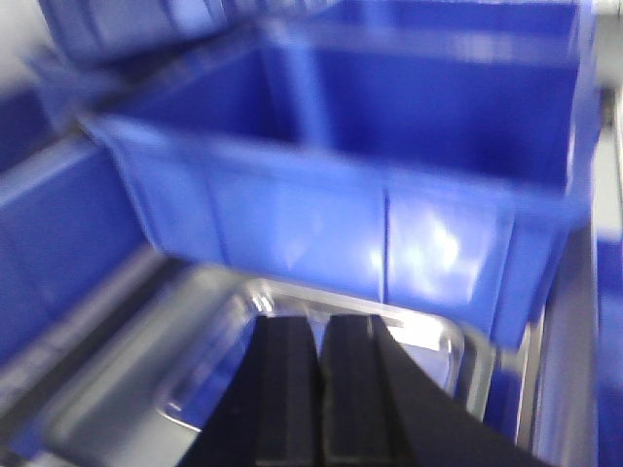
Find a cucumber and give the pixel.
I can't tell, because I don't see any cucumber.
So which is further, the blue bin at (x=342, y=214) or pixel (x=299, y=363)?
Out of the blue bin at (x=342, y=214) and pixel (x=299, y=363), the one further from the camera is the blue bin at (x=342, y=214).
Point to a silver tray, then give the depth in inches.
(x=195, y=379), 16.9in
